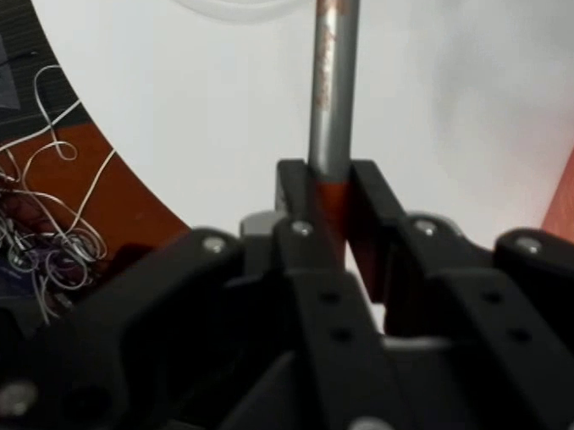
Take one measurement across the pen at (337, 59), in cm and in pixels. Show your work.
True size: about 1.1 cm
Edge pixels: (313, 58), (356, 60)
Apparent size = sqrt((356 - 313)^2 + (60 - 58)^2) = 43 px
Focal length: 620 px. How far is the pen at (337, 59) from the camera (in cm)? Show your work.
Depth = focal length * true size / apparent size = 620 * 1.1 / 43 = 15.9 cm
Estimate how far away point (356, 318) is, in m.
0.093
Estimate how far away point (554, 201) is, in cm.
35.4
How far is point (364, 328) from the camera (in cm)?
9.1
